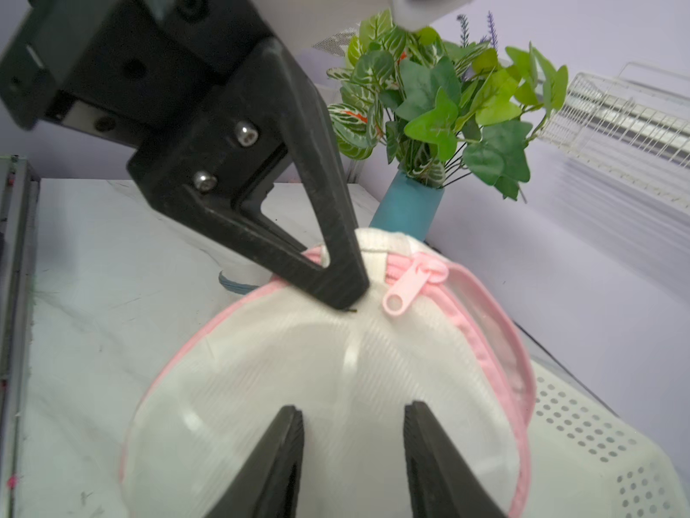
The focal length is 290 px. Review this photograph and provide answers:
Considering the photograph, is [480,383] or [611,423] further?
[611,423]

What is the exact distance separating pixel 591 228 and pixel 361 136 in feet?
1.43

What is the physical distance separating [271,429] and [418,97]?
0.950 ft

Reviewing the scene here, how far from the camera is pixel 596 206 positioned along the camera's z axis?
18.84 inches

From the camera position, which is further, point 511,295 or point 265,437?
point 511,295

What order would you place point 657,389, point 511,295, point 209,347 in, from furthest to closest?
point 511,295 → point 657,389 → point 209,347

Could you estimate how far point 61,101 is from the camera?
80mm

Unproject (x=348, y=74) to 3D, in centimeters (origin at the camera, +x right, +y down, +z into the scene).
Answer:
(0.4, -19.4, 32.2)

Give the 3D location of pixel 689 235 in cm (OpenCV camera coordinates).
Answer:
(49.5, -3.2, 40.2)

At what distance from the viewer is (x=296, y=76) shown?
3.50 inches

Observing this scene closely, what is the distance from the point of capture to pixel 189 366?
3.92 inches

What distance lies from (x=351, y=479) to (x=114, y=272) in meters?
0.44

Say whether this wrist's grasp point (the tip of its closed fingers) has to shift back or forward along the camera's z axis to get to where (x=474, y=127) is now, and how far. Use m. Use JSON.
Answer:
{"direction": "forward", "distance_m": 0.184}

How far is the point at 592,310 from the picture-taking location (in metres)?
0.50

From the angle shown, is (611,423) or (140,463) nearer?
(140,463)

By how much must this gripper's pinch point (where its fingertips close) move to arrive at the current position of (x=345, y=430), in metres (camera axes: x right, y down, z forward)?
(-0.003, 0.005, 0.003)

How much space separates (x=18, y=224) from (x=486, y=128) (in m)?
0.60

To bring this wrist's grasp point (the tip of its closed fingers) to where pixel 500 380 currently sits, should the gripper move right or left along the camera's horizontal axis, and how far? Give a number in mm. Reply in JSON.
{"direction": "right", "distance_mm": 50}

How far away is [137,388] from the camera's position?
12.04 inches

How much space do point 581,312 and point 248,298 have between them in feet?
2.02

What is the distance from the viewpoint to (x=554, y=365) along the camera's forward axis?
540 millimetres

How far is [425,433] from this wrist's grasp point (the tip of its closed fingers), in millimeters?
27

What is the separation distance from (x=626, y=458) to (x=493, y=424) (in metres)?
0.46

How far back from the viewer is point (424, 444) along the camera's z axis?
74 millimetres

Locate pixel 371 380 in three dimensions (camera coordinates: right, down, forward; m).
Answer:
(0.009, 0.038, 0.098)

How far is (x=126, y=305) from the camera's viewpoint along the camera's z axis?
370 millimetres

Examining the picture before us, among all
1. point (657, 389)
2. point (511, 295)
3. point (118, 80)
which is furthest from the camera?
point (511, 295)
